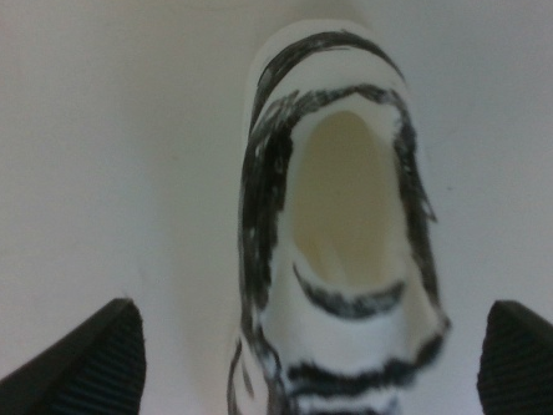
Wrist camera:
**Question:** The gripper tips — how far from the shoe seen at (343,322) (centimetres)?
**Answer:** 1 centimetre

